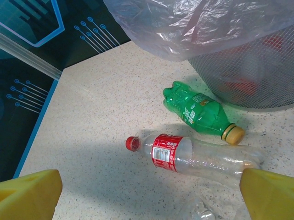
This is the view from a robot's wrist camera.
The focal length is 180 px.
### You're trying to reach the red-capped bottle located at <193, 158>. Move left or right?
right

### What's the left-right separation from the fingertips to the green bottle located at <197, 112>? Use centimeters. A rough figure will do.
8 centimeters to the right

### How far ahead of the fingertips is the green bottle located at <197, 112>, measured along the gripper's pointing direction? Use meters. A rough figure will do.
0.19 meters

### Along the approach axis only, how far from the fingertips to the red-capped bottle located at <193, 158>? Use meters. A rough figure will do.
0.14 meters

